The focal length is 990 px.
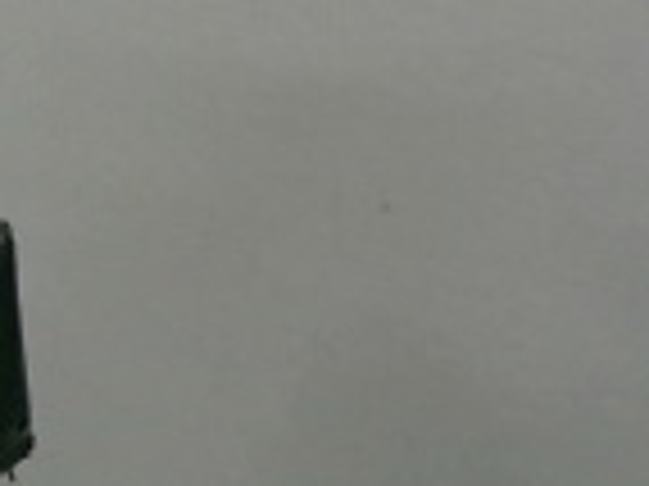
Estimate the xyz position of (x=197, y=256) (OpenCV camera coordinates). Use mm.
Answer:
(-20, 2, 157)

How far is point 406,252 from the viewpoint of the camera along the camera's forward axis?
0.157 metres

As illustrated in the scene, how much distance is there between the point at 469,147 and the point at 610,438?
54 millimetres

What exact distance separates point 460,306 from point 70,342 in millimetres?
60

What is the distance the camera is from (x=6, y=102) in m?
0.175

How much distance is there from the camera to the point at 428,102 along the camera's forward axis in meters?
0.173

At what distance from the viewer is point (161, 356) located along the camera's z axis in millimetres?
148

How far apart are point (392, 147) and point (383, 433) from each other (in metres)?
0.051

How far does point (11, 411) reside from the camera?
9.3 cm

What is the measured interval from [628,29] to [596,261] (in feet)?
0.167

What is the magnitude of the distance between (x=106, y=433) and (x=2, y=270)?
0.057 meters

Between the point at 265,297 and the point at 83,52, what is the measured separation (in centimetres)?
6.2

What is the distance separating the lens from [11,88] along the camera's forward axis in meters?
0.177

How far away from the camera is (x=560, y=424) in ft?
0.465

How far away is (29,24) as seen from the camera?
0.185 meters

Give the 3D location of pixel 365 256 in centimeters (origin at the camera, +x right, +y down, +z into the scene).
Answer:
(0.6, 0.2, 15.7)

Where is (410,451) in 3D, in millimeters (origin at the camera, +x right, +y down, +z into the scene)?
(12, 29, 140)

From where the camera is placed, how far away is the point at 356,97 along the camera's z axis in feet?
0.570
